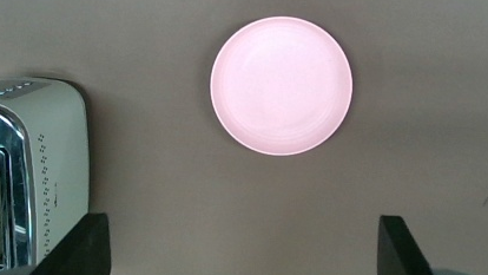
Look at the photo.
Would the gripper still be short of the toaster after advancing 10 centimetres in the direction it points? Yes
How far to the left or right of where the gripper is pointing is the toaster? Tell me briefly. Just about 26.7 centimetres to the left.
